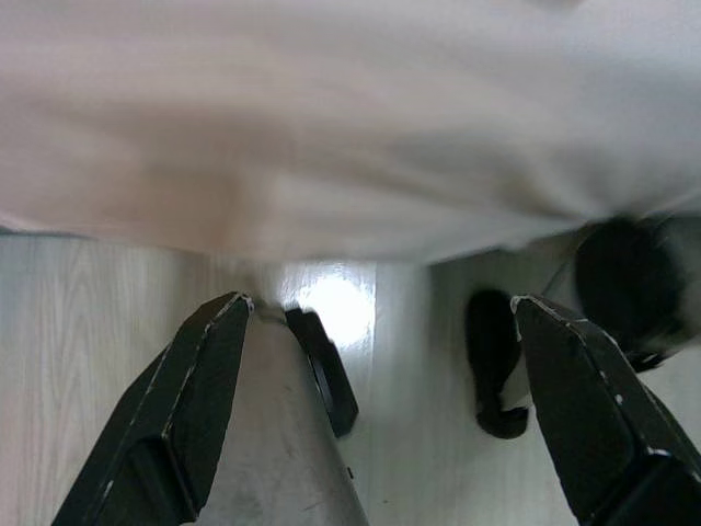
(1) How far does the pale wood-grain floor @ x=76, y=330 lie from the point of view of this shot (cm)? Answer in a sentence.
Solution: The pale wood-grain floor @ x=76, y=330 has a depth from the camera of 51.0 cm.
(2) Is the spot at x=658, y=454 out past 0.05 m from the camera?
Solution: Yes
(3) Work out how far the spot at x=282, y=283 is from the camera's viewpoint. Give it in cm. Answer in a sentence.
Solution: The spot at x=282, y=283 is at a depth of 55.3 cm.
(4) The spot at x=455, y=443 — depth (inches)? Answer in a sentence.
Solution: Looking through the camera, the spot at x=455, y=443 is about 22.8 in away.
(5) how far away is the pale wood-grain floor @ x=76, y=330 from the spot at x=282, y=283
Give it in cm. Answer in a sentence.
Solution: The distance from the spot at x=282, y=283 to the pale wood-grain floor @ x=76, y=330 is 24.0 cm.
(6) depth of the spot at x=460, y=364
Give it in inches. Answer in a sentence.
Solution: The spot at x=460, y=364 has a depth from the camera of 23.2 in.
